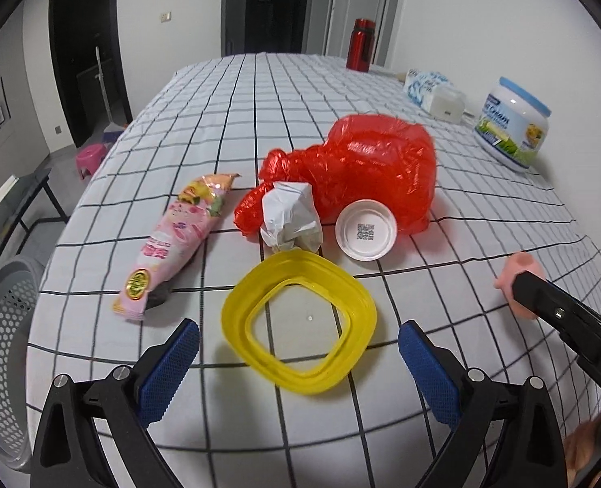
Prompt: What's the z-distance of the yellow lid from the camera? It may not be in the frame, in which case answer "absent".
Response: 13.7 cm

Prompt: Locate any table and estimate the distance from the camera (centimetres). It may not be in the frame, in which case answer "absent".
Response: column 482, row 232, 20.2 cm

